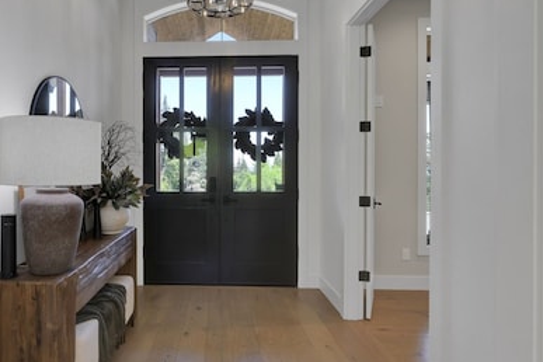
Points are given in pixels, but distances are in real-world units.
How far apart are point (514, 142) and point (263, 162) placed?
3144 mm

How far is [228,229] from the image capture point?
4.36 metres

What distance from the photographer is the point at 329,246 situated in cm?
418

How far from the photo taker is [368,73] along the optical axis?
3570 mm

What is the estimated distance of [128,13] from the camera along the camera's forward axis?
416cm

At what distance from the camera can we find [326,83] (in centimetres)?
419

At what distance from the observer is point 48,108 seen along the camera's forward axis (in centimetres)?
224

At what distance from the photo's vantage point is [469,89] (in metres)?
1.94

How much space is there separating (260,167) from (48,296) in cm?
288

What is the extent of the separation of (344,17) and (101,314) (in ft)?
9.49

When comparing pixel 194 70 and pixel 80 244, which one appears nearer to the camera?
pixel 80 244

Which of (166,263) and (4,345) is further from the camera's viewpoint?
(166,263)

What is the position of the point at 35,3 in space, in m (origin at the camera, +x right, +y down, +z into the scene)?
(-1.27, -0.96, 2.08)

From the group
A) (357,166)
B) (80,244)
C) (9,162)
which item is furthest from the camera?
(357,166)

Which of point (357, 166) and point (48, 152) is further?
point (357, 166)

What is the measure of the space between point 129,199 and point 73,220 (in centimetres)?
105

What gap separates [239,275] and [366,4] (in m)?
2.75

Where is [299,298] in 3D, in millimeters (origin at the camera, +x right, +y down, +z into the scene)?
(230, 1080, 4175)

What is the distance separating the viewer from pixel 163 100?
4232 millimetres

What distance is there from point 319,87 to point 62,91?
2652 millimetres

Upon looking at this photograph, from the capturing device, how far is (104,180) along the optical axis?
9.23 feet

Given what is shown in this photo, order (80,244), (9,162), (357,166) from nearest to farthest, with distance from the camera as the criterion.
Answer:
(9,162) < (80,244) < (357,166)

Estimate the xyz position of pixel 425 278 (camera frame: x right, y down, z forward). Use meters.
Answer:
(1.48, 0.95, 4.64)
